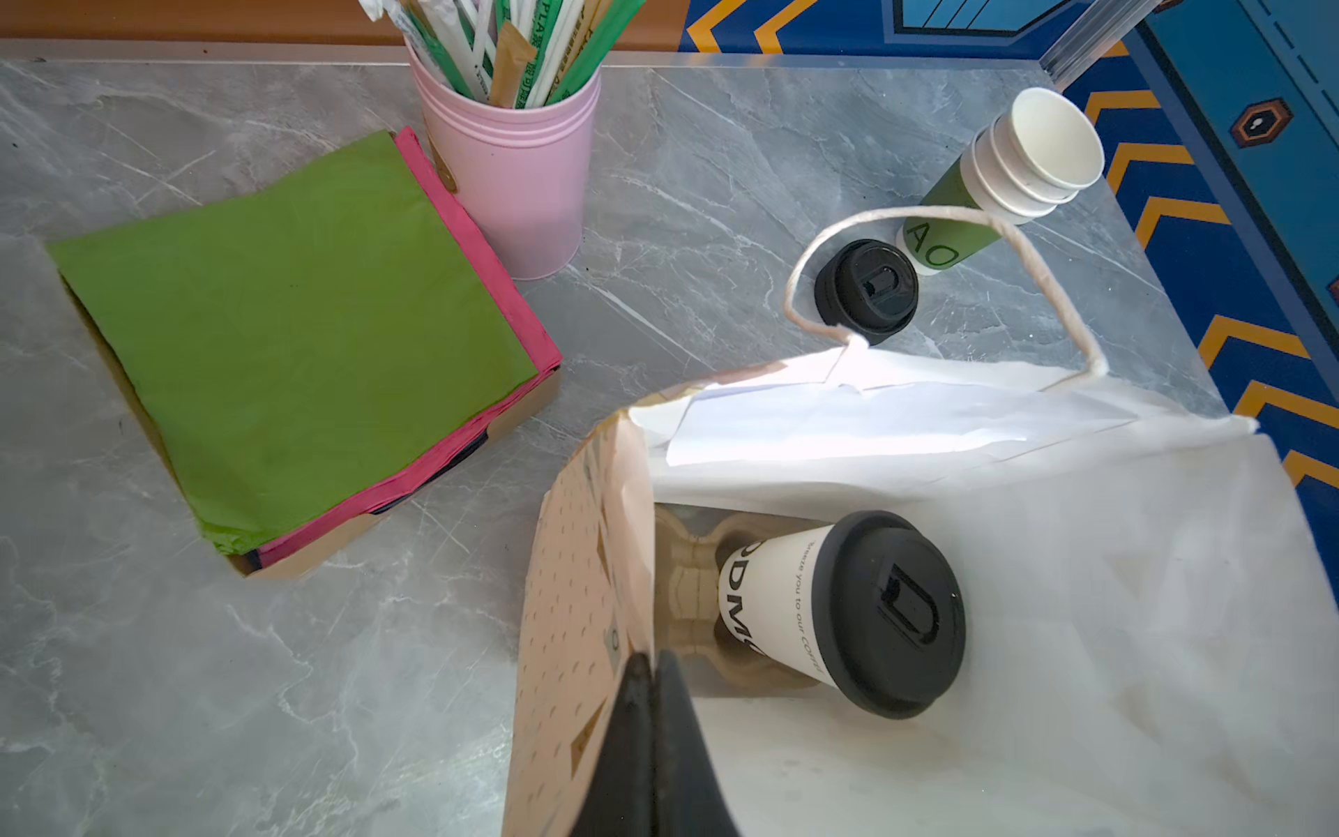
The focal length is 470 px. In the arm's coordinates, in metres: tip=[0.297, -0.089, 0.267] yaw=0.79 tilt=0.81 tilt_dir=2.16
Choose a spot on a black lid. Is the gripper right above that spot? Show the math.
Black lid: at (890, 623)
Going straight down, the gripper lands at: (571, 610)
Error right in the image: about 0.134 m
Error up in the image: about 0.000 m
Image right, in the arm's axes = (cos(yaw), sin(yaw)) = (cos(0.79), sin(0.79)) = (0.704, 0.710)
Image up, in the arm's axes = (-sin(yaw), cos(yaw)) = (-0.710, 0.704)
Move = error right * image right + error up * image up = 0.134 * (0.704, 0.710) + 0.000 * (-0.710, 0.704) = (0.094, 0.095) m
Target = tip + move = (0.297, -0.089) + (0.094, 0.095) = (0.391, 0.006) m
Distance to move = sqrt(0.094^2 + 0.095^2) = 0.134 m
Lined up (within 0.02 m)? 0.134 >= 0.02, so no
